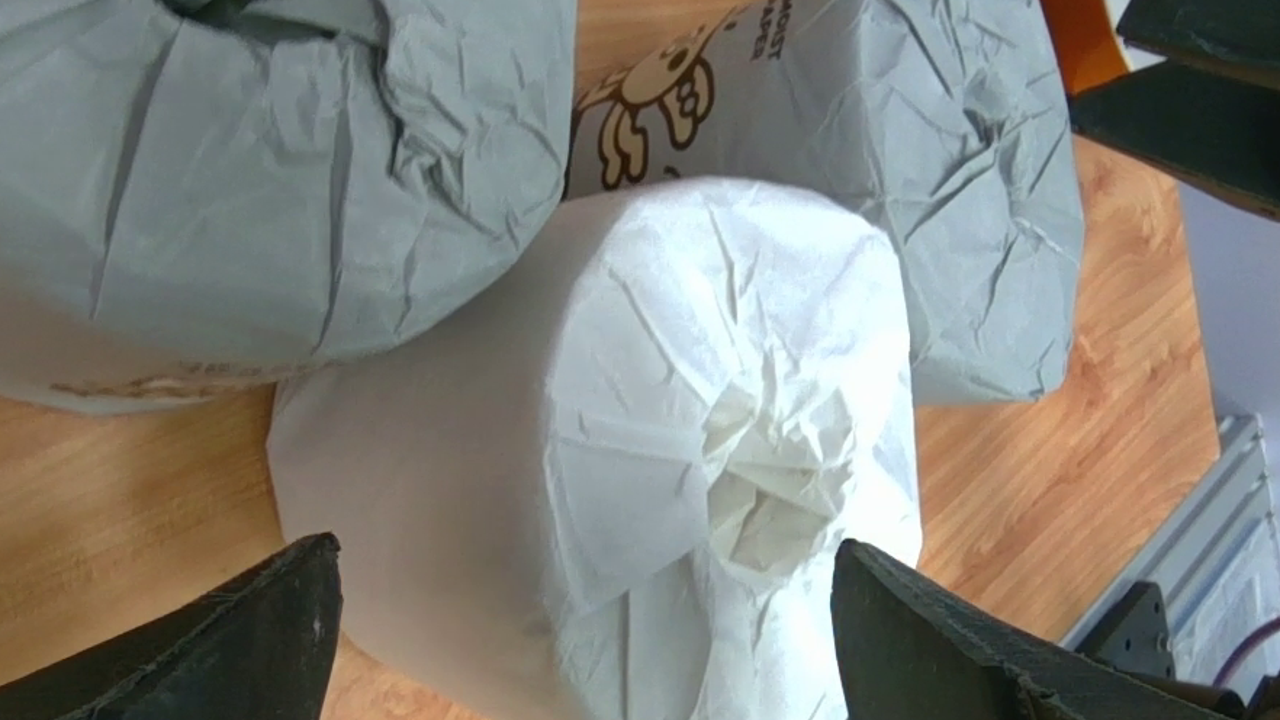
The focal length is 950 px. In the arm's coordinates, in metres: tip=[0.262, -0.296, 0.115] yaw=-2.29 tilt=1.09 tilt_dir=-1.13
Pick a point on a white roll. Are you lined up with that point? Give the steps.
White roll: at (592, 473)
Where the gripper would land if it went straight down: (584, 568)
Offset right in the picture ≈ -0.005 m
Offset up in the picture ≈ 0.014 m
Picture right, in the arm's axes = (cos(yaw), sin(yaw)) = (cos(-2.29), sin(-2.29)) = (-0.659, -0.752)
Picture up, in the arm's axes = (-sin(yaw), cos(yaw)) = (0.752, -0.659)
Move = offset right × picture right + offset up × picture up = -0.005 × (-0.659, -0.752) + 0.014 × (0.752, -0.659) = (0.014, -0.005) m
Target = tip + move = (0.262, -0.296) + (0.014, -0.005) = (0.276, -0.301) m
Distance to move = √(0.014² + (-0.005)²) = 0.015 m
Lined up (within 0.02 m)? 0.015 < 0.02, so yes
